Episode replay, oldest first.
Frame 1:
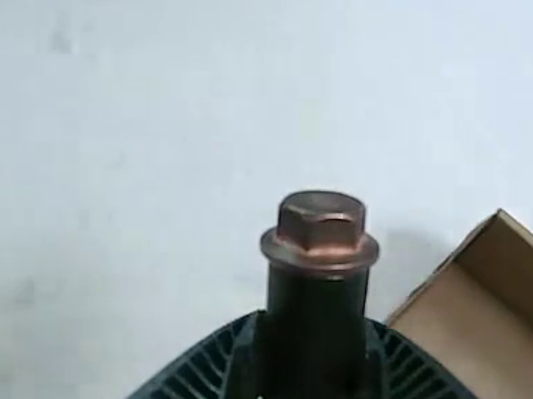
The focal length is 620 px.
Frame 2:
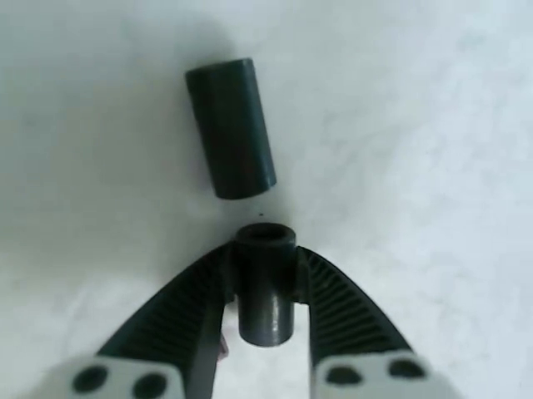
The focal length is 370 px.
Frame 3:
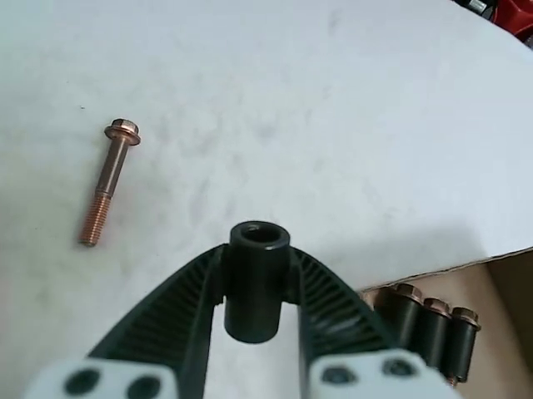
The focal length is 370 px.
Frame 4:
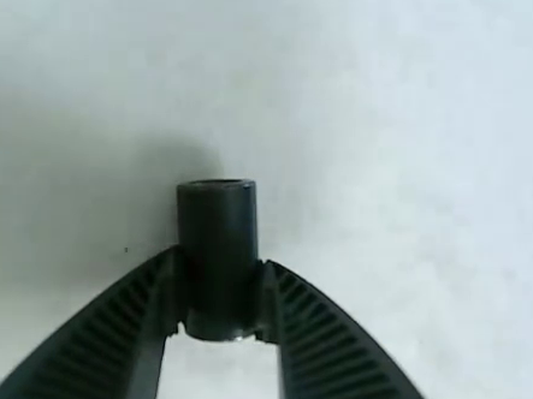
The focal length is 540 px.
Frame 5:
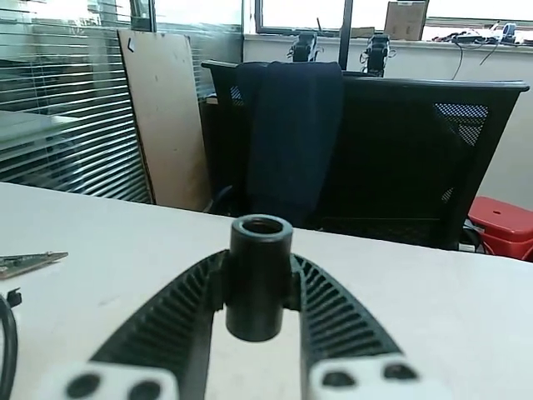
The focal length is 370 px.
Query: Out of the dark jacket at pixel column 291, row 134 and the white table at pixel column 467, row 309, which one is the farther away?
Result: dark jacket
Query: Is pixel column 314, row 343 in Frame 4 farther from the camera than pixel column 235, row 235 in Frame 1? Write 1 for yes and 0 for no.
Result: 0
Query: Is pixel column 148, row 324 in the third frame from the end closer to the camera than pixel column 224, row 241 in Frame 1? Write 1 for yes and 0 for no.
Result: 1
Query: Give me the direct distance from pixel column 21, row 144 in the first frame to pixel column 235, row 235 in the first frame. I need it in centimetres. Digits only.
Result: 11
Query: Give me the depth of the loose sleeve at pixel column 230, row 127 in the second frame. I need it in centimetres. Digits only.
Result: 11
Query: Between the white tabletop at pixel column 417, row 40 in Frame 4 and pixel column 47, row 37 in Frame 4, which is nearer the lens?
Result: pixel column 47, row 37 in Frame 4
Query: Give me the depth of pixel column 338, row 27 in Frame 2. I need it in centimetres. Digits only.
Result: 12
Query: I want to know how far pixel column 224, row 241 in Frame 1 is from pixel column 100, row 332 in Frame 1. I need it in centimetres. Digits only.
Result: 6
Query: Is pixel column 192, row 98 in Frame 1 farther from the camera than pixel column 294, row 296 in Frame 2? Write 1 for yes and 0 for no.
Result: 1
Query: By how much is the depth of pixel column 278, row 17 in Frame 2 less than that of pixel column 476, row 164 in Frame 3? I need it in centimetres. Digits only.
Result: 20
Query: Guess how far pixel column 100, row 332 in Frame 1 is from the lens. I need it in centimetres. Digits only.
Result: 27
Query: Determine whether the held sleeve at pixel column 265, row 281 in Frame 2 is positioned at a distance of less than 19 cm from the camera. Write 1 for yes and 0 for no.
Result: 1
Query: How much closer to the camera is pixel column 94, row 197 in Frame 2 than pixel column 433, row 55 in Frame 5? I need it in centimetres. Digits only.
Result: 210
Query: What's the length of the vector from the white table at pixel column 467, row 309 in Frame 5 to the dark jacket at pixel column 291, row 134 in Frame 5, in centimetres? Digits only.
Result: 42
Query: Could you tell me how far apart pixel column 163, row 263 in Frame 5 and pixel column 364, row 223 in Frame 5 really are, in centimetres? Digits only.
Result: 52
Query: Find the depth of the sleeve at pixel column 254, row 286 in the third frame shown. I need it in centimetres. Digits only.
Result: 12
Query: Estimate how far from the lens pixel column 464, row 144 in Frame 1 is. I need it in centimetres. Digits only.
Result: 31
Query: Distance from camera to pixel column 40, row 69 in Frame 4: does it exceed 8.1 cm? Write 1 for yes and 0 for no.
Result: 1
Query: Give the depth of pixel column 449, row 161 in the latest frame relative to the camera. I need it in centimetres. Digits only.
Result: 72
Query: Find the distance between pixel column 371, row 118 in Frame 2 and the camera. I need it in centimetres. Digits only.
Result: 14
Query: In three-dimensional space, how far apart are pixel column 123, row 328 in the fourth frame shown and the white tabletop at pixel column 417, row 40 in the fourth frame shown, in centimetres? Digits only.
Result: 12
